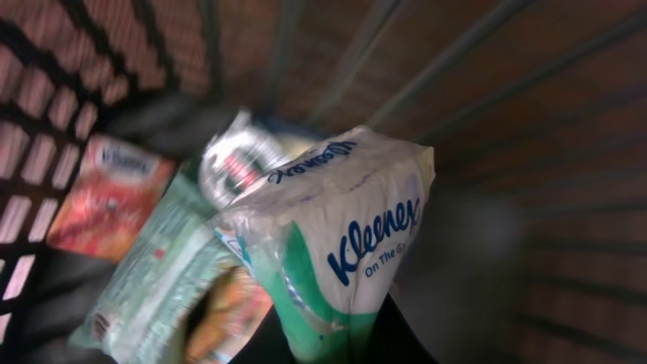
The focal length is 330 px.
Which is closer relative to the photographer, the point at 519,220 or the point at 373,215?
the point at 373,215

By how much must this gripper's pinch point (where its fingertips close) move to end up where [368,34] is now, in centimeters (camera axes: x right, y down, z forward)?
(1.8, -9.5, 3.9)

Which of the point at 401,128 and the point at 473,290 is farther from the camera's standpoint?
the point at 473,290

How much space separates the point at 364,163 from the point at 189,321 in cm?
20.1

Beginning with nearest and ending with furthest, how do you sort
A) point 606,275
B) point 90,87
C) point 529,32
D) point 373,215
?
point 373,215 → point 529,32 → point 90,87 → point 606,275

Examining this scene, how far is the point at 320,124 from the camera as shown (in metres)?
0.235

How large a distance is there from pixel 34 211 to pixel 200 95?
12.3 cm

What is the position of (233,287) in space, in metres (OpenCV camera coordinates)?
(-0.066, 0.074, 0.231)

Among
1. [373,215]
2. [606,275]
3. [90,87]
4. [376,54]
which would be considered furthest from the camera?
[606,275]

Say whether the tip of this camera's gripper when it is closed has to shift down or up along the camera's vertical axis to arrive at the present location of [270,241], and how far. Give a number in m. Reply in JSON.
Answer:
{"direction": "up", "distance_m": 0.023}

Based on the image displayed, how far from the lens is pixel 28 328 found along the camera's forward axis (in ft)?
0.676

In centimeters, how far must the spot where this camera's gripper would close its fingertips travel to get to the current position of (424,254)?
20.4

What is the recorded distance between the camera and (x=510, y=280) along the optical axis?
0.937 ft

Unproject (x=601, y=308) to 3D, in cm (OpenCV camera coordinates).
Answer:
(19.3, 8.8, 22.8)

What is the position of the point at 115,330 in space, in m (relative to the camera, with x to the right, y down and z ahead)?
(-0.122, 0.085, 0.189)

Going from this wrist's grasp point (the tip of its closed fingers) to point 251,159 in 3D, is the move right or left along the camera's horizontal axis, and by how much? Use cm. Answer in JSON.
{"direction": "left", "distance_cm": 5.0}

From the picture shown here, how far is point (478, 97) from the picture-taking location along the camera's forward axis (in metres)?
0.158

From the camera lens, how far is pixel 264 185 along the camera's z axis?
7.4 cm

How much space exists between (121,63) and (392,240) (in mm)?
199

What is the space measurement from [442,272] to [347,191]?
246 mm

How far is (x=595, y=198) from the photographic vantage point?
22.4 centimetres

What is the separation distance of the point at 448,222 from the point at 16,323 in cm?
31.3

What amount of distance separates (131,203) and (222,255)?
6.8cm

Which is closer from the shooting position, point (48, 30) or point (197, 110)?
point (48, 30)

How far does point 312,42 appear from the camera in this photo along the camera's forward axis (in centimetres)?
14.9

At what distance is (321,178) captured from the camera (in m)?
0.072

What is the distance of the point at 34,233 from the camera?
191mm
